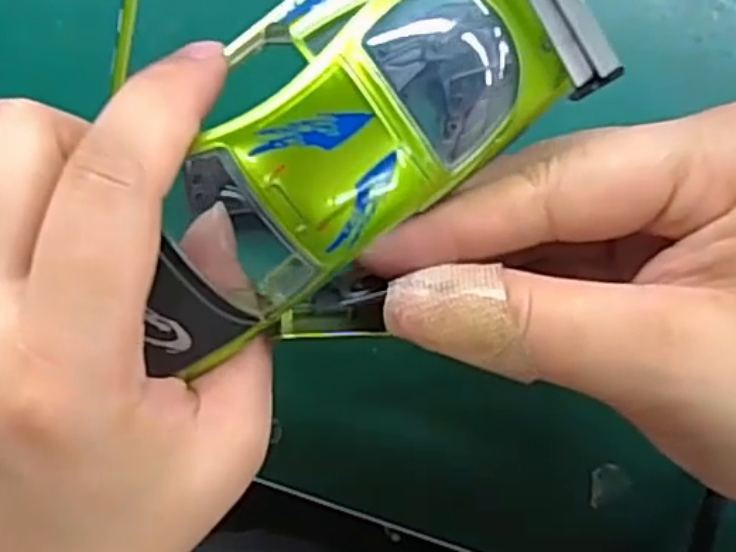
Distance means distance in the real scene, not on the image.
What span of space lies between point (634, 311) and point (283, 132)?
0.073 meters

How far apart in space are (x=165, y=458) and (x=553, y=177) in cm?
9.6

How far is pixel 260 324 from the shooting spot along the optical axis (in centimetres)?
18.2

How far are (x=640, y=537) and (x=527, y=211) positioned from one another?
0.130 metres

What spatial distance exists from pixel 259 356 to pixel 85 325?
0.056 metres

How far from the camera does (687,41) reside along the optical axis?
0.850 ft

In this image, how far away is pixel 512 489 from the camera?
0.269 meters

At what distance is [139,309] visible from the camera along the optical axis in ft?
0.493

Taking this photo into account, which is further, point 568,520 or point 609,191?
point 568,520

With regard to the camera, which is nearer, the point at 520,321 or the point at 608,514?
the point at 520,321

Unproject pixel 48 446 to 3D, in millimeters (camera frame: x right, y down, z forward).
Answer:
(-57, 30, 145)

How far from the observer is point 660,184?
0.543ft

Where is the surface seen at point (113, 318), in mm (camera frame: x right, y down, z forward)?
(-45, 7, 145)

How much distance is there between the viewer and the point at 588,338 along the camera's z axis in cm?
16.3

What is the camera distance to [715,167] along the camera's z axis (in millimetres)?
162

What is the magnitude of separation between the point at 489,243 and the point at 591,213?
0.069 feet

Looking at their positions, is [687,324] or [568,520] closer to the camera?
[687,324]

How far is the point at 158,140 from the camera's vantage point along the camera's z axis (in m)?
0.147

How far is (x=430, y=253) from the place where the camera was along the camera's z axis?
0.181 meters

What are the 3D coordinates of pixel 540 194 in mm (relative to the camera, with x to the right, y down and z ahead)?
(34, -17, 172)
